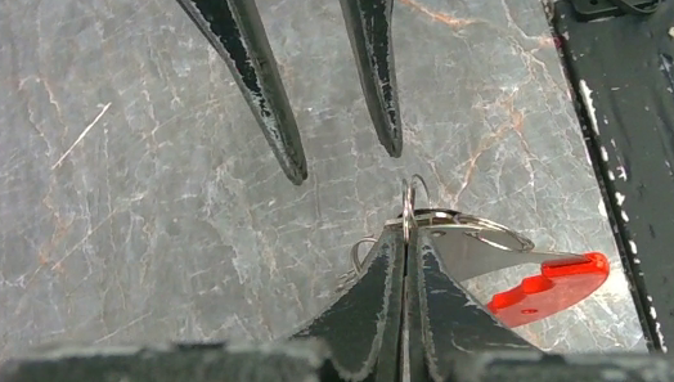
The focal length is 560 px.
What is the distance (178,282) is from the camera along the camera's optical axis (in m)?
0.41

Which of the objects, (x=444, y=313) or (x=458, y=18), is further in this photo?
(x=458, y=18)

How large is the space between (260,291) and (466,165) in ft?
0.54

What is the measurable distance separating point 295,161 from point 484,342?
77 mm

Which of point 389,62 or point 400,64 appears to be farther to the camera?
point 400,64

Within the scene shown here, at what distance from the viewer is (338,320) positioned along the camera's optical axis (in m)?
0.09

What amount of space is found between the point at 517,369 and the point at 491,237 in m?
0.13

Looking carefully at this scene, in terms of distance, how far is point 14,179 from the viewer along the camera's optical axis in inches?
19.19

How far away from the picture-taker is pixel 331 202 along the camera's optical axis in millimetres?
398

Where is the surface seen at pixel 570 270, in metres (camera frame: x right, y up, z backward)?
(0.075, -0.026, -0.170)

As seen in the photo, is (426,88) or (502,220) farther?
(426,88)

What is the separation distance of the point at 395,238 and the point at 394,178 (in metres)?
0.26

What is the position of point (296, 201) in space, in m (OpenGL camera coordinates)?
(-0.027, -0.007, -0.405)

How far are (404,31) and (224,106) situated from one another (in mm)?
157

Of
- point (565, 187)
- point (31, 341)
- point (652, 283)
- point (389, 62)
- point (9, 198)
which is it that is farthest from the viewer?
point (9, 198)

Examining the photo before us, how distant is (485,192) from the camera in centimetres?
36.8

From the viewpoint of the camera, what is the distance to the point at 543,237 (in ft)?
1.13

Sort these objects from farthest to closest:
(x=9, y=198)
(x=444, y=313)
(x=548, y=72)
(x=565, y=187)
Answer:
(x=9, y=198), (x=548, y=72), (x=565, y=187), (x=444, y=313)

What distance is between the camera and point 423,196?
1.244 feet

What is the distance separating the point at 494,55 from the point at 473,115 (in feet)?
0.18

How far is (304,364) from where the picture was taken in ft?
0.11

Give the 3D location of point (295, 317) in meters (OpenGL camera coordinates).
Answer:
(-0.025, -0.081, -0.370)

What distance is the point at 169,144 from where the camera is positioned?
46.0cm
